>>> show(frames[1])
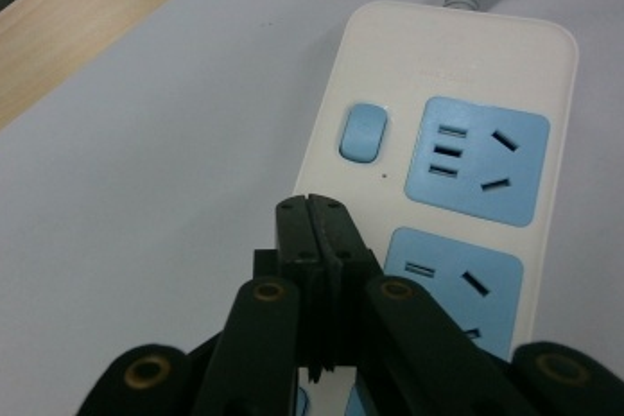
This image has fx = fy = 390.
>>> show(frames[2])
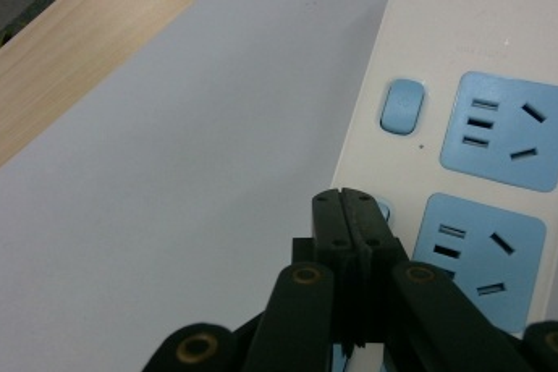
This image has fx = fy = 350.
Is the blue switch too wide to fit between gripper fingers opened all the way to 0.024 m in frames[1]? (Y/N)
N
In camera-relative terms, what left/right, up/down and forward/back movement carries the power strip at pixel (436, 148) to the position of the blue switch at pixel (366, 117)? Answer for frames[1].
left: 0.020 m, up: 0.010 m and forward: 0.005 m
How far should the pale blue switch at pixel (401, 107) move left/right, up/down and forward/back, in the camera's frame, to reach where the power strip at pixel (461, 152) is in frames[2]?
right: 0.018 m, down: 0.016 m and back: 0.005 m
